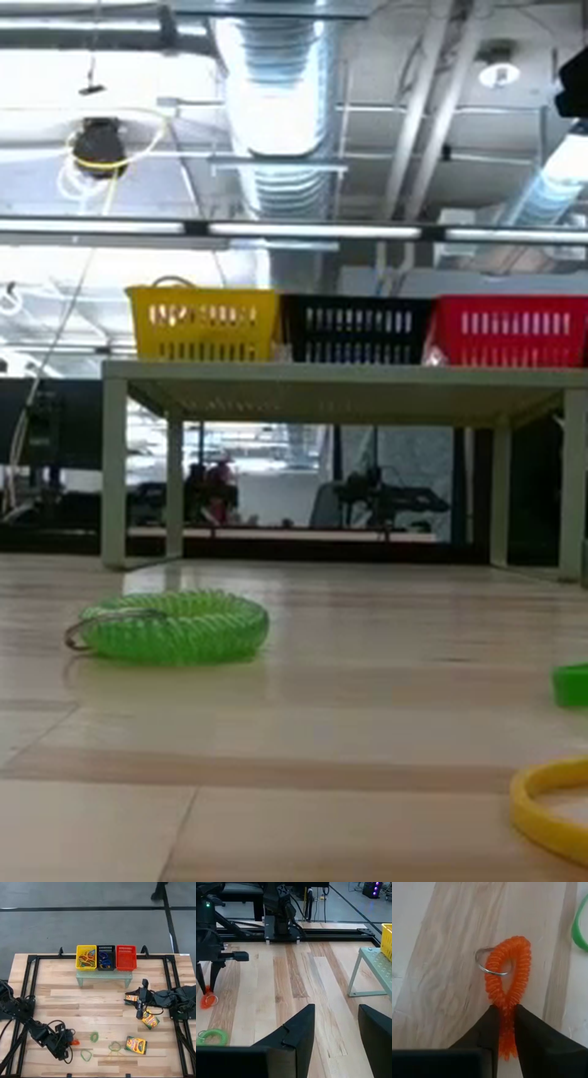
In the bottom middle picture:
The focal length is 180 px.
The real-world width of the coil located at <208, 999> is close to 3.5 centimetres.
